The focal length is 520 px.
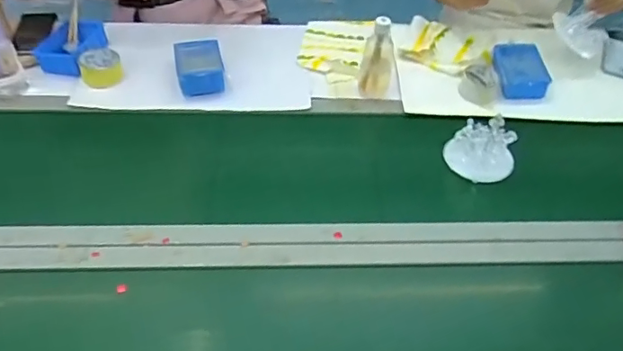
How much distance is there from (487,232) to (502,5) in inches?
33.34

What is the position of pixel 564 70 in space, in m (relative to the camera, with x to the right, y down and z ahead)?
(0.632, -0.261, 1.283)

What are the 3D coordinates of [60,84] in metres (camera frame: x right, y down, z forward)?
(-0.526, -0.191, 1.124)

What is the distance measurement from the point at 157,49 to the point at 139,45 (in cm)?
4.4

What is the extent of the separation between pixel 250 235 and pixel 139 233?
0.176 metres

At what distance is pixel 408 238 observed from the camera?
2.860 feet

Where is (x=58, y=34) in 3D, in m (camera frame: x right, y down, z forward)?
(-0.567, -0.316, 1.208)

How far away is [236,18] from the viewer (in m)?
1.413

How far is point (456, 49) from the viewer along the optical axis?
1.261m

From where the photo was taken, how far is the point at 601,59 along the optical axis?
1.288 meters

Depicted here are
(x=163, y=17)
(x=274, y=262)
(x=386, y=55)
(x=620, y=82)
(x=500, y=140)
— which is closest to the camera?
(x=274, y=262)

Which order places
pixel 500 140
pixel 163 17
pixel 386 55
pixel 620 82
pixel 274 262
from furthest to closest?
pixel 163 17, pixel 620 82, pixel 386 55, pixel 500 140, pixel 274 262

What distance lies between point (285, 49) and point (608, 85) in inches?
30.60

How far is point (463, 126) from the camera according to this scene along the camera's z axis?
0.987m

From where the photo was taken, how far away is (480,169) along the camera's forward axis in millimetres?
994

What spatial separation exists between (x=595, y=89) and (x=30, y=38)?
1347mm

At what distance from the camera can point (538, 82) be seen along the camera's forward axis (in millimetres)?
1130

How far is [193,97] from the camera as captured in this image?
110.4 cm

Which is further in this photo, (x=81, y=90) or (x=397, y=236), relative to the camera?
(x=81, y=90)

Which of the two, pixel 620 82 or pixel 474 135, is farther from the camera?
pixel 620 82

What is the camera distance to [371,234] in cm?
87.4

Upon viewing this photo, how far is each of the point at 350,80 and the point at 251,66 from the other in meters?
0.225

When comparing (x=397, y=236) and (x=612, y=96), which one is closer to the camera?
(x=397, y=236)
